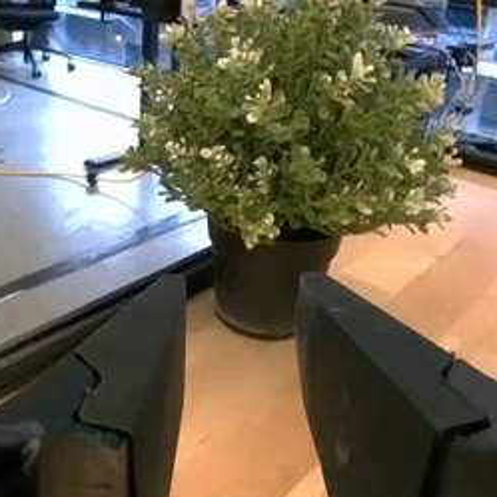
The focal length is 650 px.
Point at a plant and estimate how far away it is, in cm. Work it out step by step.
Pixel: (292, 144)
Opposite edges: (138, 121), (444, 93)
Span in pixels = √((444 − 138)² + (121 − 93)²) = 307 px
True span ≈ 16.7 cm
Distance = focal length × true span / span in pixels = 650 × 16.7 / 307 = 35.4 cm
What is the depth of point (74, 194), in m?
2.671
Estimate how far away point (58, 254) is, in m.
2.213
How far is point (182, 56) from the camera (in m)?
0.353
